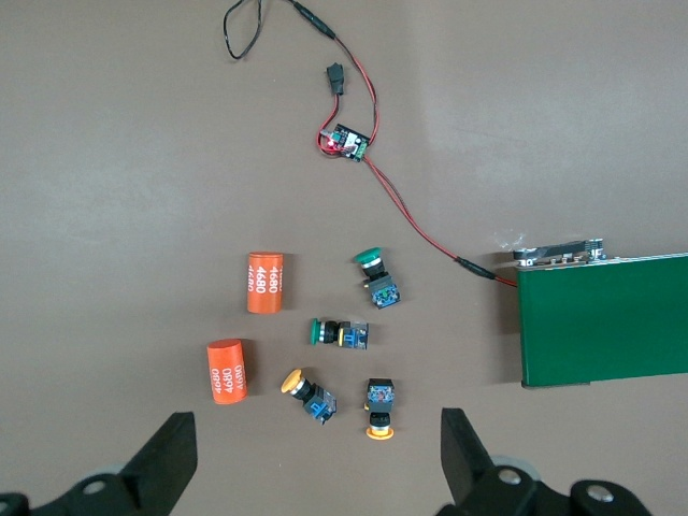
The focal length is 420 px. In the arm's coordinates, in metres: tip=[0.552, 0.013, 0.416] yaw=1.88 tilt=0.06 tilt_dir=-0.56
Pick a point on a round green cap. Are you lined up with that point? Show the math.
Round green cap: at (367, 257)
Going straight down, the gripper lands at: (353, 269)
Error right in the picture ≈ 0.019 m
Error up in the picture ≈ 0.019 m
Picture right, in the arm's axes = (cos(yaw), sin(yaw)) = (cos(1.88), sin(1.88)) = (-0.304, 0.953)
Picture up, in the arm's axes = (-sin(yaw), cos(yaw)) = (-0.953, -0.304)
Move = error right × picture right + error up × picture up = 0.019 × (-0.304, 0.953) + 0.019 × (-0.953, -0.304) = (-0.024, 0.012) m
Goal = tip + move = (0.552, 0.013) + (-0.024, 0.012) = (0.528, 0.025) m
Distance to move = √((-0.024)² + 0.012²) = 0.027 m
Lined up (within 0.02 m)? 0.027 ≥ 0.02, so no
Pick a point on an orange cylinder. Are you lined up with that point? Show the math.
Orange cylinder: at (263, 262)
Going straight down, the gripper lands at: (353, 269)
Error right in the picture ≈ -0.117 m
Error up in the picture ≈ 0.015 m
Picture right, in the arm's axes = (cos(yaw), sin(yaw)) = (cos(1.88), sin(1.88)) = (-0.304, 0.953)
Picture up, in the arm's axes = (-sin(yaw), cos(yaw)) = (-0.953, -0.304)
Move = error right × picture right + error up × picture up = -0.117 × (-0.304, 0.953) + 0.015 × (-0.953, -0.304) = (0.021, -0.116) m
Goal = tip + move = (0.552, 0.013) + (0.021, -0.116) = (0.573, -0.103) m
Distance to move = √(0.021² + (-0.116)²) = 0.118 m
Lined up (within 0.02 m)? 0.118 ≥ 0.02, so no
